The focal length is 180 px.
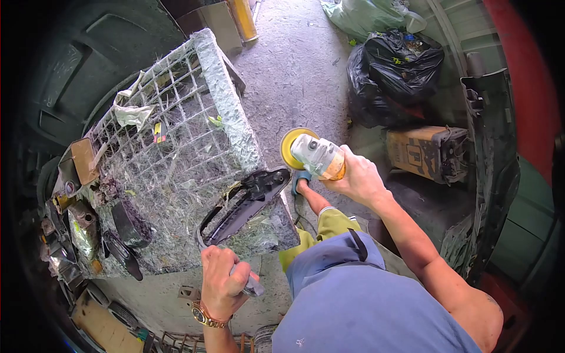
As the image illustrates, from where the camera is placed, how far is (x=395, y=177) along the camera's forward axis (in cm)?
134.2

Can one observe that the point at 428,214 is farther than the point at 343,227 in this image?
Yes

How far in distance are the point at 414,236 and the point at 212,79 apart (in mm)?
532

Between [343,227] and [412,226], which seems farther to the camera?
[343,227]

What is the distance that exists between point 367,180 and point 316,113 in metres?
1.012

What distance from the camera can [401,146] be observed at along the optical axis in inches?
43.64

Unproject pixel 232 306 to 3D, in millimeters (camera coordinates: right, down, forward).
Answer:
(-84, 191, 201)

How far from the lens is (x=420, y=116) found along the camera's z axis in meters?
0.985

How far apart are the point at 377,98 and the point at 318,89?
439 millimetres

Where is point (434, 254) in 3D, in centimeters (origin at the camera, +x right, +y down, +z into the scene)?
(29.6, 16.3, 25.7)

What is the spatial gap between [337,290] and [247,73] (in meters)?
1.271

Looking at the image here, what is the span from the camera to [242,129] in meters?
0.369

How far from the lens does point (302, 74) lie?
3.706 feet

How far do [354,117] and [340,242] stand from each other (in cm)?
100.2

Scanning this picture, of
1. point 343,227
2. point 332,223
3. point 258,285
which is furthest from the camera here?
point 332,223

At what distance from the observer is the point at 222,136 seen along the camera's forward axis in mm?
377

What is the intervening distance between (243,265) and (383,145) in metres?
1.453

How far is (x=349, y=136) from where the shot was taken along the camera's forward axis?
128.9 cm

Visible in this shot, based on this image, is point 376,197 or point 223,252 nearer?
point 223,252

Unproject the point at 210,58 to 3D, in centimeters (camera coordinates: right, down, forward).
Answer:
(-18.3, -26.6, 31.6)

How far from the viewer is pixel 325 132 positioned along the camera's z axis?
4.151 feet

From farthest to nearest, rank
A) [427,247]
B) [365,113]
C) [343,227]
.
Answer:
1. [365,113]
2. [343,227]
3. [427,247]

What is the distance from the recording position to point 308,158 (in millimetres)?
341
